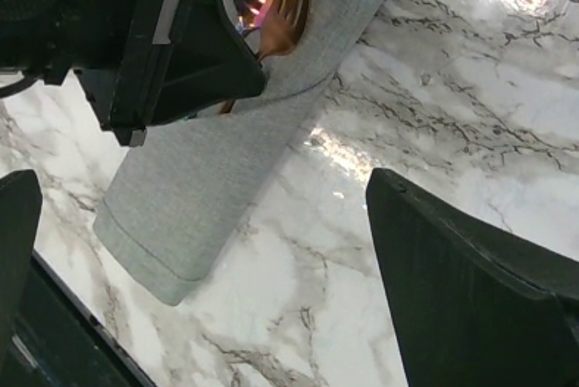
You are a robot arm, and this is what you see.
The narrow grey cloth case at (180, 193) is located 7.9 inches from the end effector's fingertips.
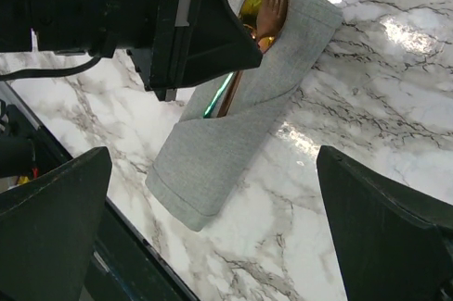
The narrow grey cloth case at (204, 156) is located 7.9 inches from the end effector's fingertips.
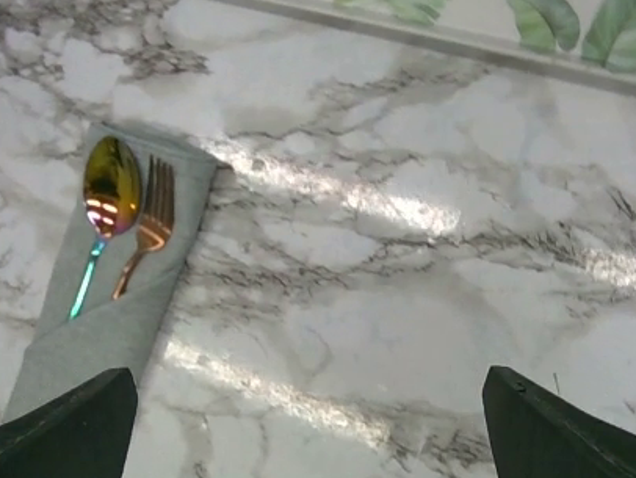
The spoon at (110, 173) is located 11.4 inches from the end effector's fingertips.
